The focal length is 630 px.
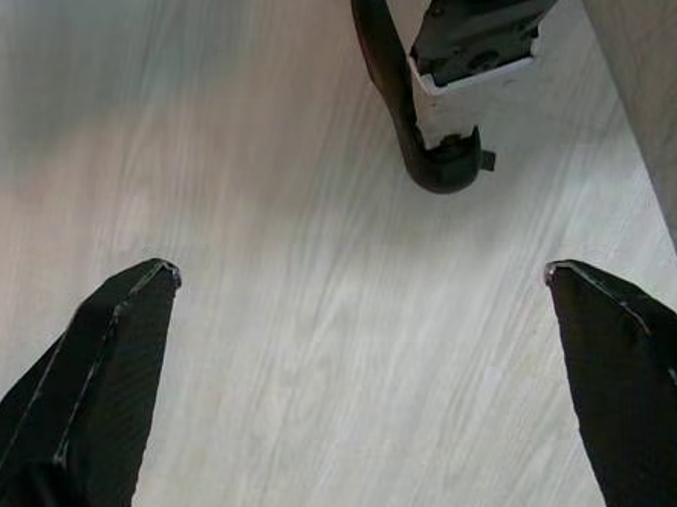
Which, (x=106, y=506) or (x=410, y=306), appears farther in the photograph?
(x=410, y=306)

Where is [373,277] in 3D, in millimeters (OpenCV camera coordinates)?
(30, 19, 535)

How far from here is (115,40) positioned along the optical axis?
17.78 inches

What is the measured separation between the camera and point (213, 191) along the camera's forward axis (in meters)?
0.496

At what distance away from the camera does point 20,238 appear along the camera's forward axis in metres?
0.498

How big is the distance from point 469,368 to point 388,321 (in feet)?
0.306

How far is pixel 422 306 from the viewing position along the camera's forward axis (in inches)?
21.66

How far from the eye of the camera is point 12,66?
0.453 metres

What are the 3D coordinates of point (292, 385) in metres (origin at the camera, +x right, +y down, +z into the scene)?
(-0.042, 0.119, 0.567)

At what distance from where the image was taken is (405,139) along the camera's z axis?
18.06 inches

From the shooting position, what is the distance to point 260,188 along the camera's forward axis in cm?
49.8

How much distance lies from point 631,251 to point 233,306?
1.150 feet

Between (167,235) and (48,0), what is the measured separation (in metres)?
0.200

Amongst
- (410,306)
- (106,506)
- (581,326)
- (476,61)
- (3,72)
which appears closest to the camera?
(106,506)

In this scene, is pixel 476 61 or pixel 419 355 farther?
pixel 419 355

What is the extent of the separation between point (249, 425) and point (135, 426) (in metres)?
0.509

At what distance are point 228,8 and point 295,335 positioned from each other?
27.8cm

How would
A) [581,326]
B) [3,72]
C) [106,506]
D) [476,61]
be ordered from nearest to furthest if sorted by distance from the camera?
1. [106,506]
2. [581,326]
3. [476,61]
4. [3,72]

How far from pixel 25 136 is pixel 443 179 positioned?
0.328 m

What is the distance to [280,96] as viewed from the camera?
18.73 inches

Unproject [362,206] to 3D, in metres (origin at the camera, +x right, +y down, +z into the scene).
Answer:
(0.020, -0.039, 0.511)

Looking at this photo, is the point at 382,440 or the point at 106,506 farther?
the point at 382,440

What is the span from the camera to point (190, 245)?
1.679 feet
